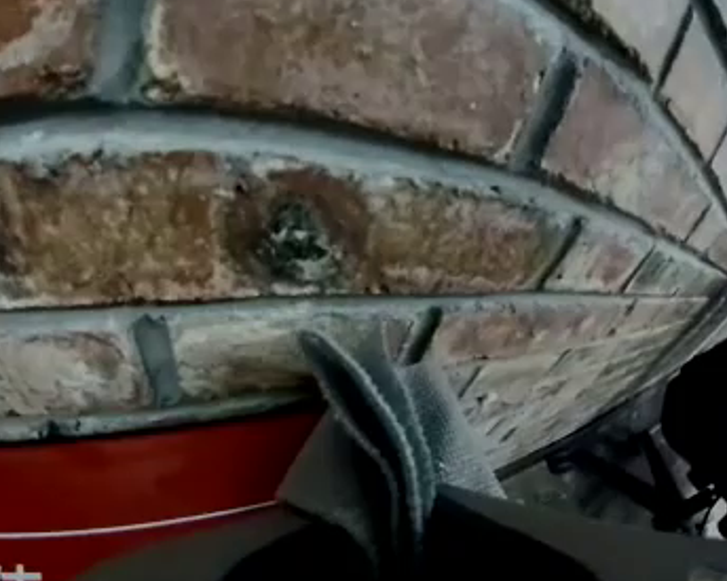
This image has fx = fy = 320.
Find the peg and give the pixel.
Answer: Not in the image
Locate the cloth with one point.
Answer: (377, 425)
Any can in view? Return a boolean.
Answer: False
